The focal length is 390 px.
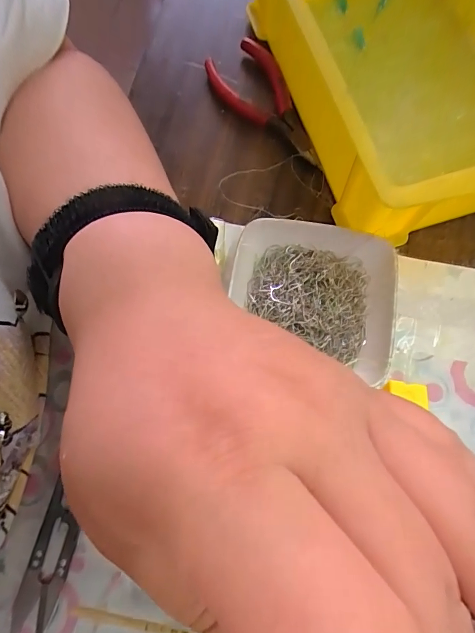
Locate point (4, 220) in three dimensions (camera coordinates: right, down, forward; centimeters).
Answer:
(-11.3, -4.7, 19.0)

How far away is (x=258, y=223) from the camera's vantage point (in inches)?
9.54

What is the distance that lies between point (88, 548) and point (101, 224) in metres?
0.182

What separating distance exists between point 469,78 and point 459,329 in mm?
193

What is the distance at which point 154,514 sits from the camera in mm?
67

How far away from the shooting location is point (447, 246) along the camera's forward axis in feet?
0.853

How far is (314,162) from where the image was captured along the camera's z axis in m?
0.274

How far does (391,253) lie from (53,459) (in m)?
0.238

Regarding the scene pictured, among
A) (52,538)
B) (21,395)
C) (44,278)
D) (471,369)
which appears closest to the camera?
(44,278)

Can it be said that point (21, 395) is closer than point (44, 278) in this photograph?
No

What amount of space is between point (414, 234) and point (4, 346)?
25.2cm

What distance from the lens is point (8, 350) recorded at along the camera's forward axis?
0.171 m

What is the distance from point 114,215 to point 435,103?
28.3 cm

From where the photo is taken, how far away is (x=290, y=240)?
0.247 m

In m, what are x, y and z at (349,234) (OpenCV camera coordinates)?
(0.069, -0.051, 0.237)

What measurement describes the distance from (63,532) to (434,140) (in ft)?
1.258

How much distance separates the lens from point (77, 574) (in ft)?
0.697

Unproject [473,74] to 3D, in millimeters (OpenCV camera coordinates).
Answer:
(176, -181, 289)

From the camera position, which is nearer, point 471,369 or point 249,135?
point 471,369

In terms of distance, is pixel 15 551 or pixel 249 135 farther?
pixel 249 135

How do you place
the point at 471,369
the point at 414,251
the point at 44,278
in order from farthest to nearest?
1. the point at 414,251
2. the point at 471,369
3. the point at 44,278

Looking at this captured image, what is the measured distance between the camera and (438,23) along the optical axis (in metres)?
0.319

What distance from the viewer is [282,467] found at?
65 mm
